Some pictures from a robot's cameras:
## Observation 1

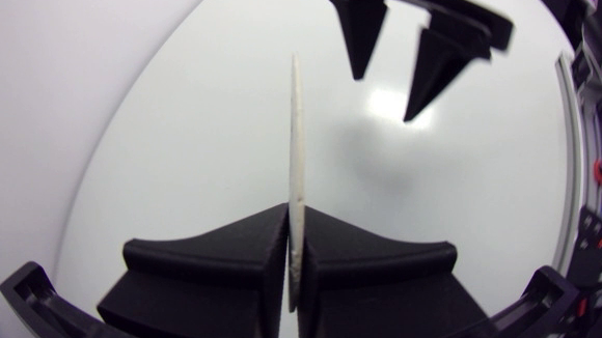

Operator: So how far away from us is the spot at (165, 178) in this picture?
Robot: 32.3 cm
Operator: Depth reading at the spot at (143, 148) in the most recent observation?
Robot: 36.0 cm
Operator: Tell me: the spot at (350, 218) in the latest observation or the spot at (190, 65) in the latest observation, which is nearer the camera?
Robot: the spot at (350, 218) in the latest observation
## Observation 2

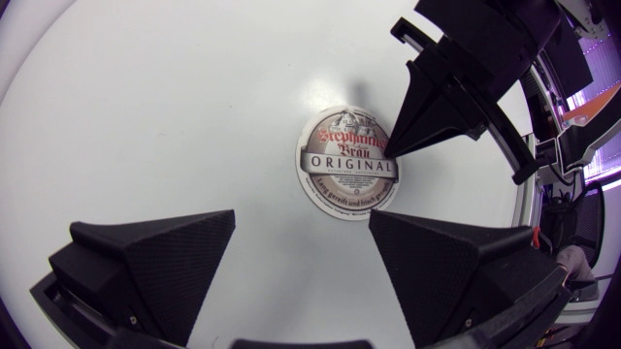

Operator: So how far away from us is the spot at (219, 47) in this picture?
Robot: 18.3 cm
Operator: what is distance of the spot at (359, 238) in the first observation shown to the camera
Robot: 7.0 cm
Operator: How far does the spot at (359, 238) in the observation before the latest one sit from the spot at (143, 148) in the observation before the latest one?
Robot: 42.2 cm
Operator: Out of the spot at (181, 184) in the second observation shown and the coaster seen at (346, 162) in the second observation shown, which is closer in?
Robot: the spot at (181, 184) in the second observation shown
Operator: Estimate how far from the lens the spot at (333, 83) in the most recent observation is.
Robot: 19.9 cm
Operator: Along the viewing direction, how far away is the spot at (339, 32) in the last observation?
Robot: 22.1 cm
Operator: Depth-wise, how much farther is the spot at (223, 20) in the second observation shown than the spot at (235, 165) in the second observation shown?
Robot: 3.0 cm
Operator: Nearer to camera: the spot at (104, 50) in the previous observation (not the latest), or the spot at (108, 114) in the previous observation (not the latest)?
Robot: the spot at (104, 50) in the previous observation (not the latest)
